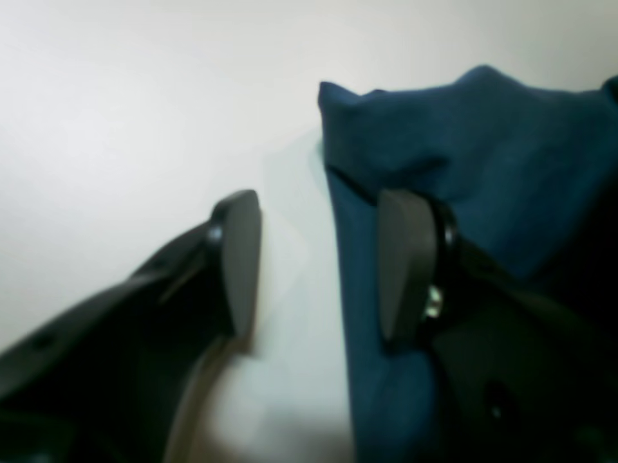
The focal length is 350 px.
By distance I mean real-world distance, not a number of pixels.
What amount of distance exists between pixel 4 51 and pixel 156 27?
0.151 feet

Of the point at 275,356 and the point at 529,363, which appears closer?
the point at 529,363

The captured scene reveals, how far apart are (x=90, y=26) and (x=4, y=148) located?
49mm

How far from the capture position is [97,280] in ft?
0.358

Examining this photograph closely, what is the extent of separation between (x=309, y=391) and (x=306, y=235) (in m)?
0.055

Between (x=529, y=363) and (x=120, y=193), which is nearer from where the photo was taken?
(x=529, y=363)

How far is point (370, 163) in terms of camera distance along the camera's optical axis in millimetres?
119

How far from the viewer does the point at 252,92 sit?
0.130 metres

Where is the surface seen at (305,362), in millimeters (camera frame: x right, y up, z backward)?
(-1, -46, -123)

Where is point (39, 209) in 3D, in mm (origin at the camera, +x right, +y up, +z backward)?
(-81, 6, -108)

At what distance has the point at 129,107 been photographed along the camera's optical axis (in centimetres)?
11.8

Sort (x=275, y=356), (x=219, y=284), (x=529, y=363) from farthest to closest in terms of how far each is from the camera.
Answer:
(x=275, y=356) → (x=219, y=284) → (x=529, y=363)

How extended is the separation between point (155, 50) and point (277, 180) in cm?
6.1

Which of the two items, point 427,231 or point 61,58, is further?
point 61,58

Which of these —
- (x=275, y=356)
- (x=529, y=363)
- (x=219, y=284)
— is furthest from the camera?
(x=275, y=356)

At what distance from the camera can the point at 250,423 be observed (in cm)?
11.6

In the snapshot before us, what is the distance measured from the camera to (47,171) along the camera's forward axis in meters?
0.109

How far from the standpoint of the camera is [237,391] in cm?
11.6

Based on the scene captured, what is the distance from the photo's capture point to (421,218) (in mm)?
85

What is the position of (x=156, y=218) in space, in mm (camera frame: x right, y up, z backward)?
(-49, 4, -116)

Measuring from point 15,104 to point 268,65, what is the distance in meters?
0.082

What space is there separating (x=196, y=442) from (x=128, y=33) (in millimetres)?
138

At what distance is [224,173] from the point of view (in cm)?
12.4
